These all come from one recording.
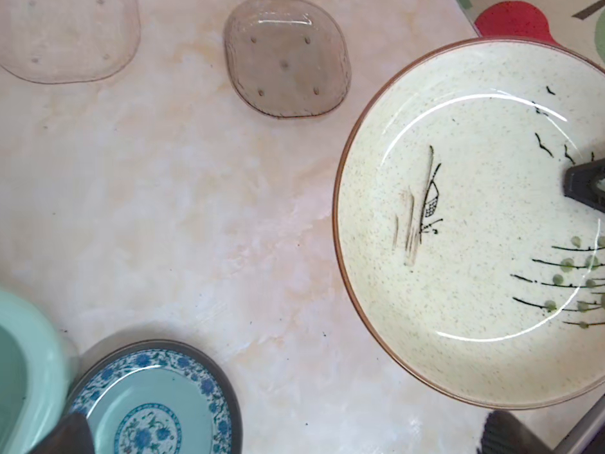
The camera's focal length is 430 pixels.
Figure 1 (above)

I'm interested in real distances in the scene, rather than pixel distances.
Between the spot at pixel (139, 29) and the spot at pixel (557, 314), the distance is 448mm.
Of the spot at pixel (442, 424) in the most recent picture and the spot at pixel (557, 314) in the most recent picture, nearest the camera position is the spot at pixel (557, 314) in the most recent picture.
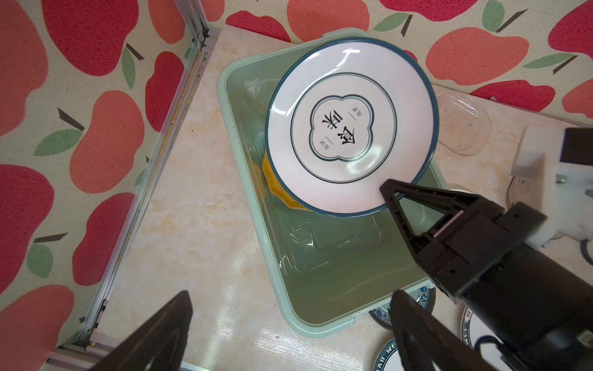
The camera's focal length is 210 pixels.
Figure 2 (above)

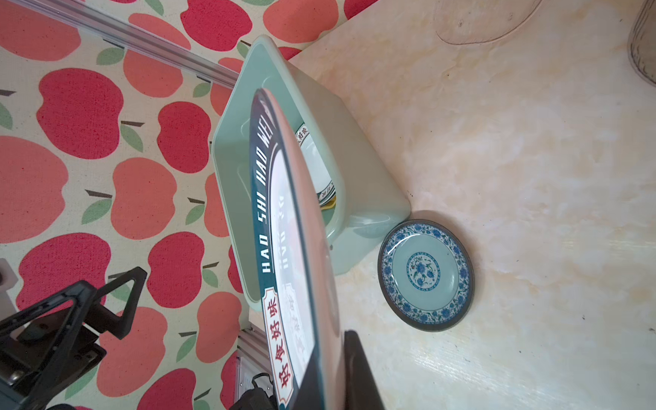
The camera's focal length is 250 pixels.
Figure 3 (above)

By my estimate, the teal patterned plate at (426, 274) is 383mm from the camera.
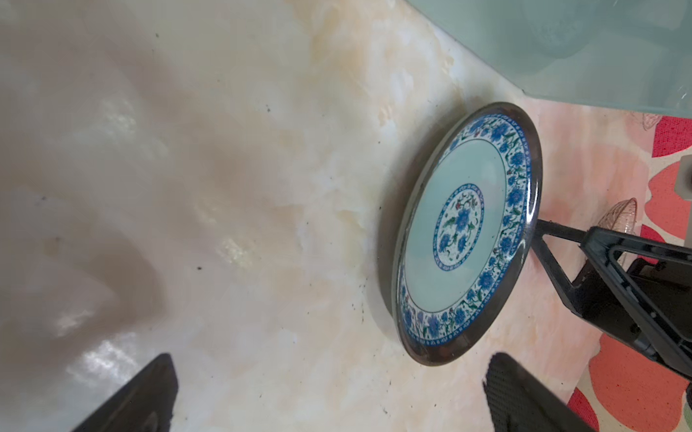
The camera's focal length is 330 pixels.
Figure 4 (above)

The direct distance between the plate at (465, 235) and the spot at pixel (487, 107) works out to 81mm.
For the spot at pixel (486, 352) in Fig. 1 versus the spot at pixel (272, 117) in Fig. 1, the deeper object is the spot at pixel (272, 117) in Fig. 1.
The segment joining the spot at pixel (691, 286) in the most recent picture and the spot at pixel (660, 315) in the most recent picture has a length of 50mm.
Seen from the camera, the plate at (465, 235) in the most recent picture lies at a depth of 221mm.
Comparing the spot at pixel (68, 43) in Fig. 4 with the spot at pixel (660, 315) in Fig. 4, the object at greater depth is the spot at pixel (660, 315) in Fig. 4.
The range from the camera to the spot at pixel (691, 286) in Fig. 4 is 220mm.
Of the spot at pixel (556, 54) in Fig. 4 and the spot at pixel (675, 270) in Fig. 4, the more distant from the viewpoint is the spot at pixel (675, 270) in Fig. 4.
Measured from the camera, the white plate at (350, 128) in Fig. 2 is 232mm away.
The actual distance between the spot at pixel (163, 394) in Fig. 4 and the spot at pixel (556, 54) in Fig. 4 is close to 183mm.
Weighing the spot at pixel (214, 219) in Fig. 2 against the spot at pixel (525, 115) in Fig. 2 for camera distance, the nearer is the spot at pixel (214, 219) in Fig. 2.
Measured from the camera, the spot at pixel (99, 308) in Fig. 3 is 318mm away.
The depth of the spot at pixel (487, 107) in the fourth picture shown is 172mm.
